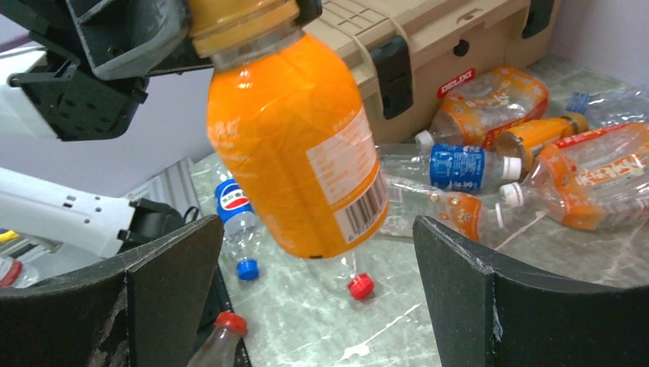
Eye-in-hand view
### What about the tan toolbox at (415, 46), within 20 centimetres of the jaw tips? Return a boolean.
False

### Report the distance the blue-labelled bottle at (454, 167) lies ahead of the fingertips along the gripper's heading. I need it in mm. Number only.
223

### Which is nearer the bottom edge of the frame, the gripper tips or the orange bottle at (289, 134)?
The gripper tips

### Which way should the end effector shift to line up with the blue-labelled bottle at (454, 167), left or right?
right

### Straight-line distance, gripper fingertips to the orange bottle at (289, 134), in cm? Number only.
5.0

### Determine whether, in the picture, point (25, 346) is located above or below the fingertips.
Below

